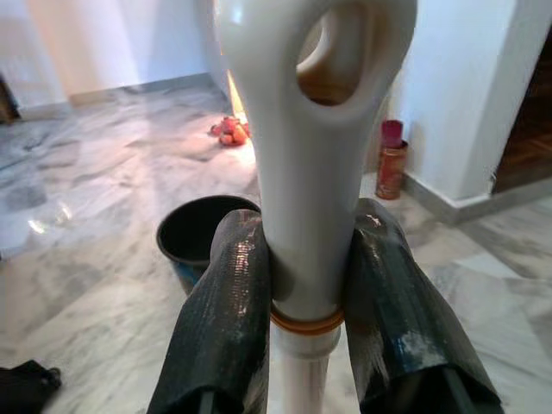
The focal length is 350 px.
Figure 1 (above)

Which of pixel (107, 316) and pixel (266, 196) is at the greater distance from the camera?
pixel (107, 316)
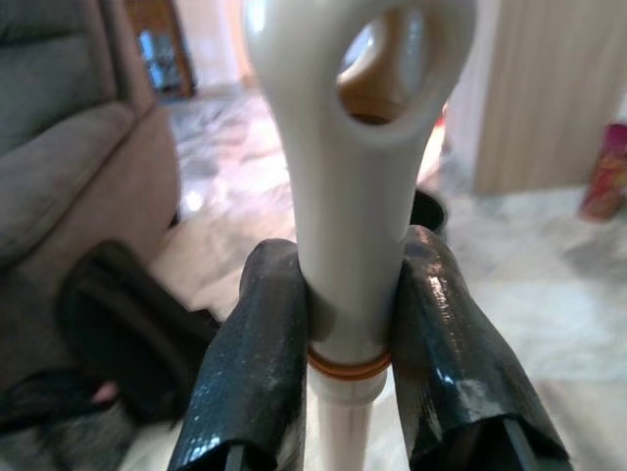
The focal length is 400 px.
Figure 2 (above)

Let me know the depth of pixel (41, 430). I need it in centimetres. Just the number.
78.4
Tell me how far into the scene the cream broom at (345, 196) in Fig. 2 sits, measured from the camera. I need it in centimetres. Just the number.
6.4
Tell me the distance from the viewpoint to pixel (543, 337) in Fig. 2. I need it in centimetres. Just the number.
96.4
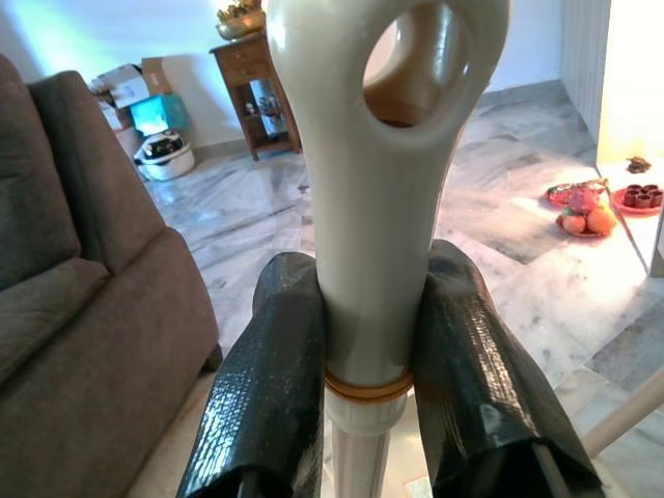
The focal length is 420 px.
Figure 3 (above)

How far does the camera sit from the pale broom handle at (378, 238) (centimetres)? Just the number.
6.8
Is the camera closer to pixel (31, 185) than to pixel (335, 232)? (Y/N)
N.
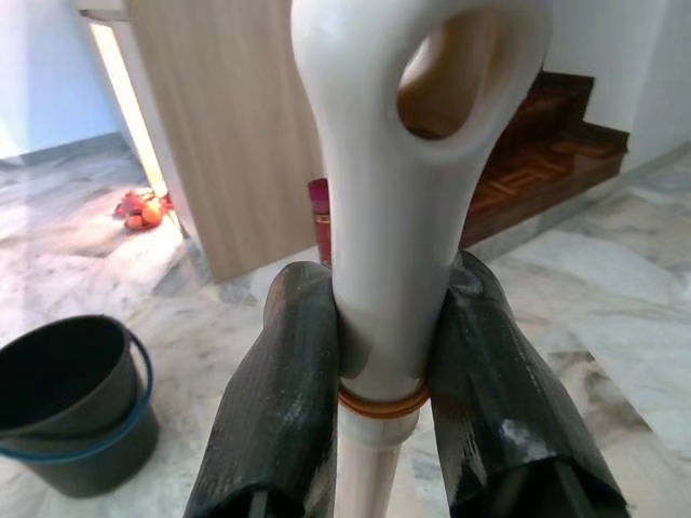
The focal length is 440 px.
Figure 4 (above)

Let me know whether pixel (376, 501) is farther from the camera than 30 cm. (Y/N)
N.
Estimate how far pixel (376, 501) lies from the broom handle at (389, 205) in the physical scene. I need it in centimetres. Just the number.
11.8
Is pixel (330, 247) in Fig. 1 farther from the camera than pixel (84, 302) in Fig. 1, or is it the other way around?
pixel (84, 302) in Fig. 1
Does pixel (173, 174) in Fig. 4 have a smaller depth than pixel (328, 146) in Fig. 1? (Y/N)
N.
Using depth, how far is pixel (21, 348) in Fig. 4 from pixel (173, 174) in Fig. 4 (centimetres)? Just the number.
61.4
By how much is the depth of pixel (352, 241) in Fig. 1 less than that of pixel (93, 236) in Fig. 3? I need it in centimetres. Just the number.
74.9
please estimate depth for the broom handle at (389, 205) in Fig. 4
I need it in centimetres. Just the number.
6.3
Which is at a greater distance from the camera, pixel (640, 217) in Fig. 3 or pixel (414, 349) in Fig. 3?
pixel (640, 217) in Fig. 3
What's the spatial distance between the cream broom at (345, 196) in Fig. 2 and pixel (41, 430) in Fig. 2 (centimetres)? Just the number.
98.3
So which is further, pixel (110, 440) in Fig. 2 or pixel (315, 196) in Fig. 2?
pixel (110, 440) in Fig. 2
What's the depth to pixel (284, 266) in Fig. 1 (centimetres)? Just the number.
7.9
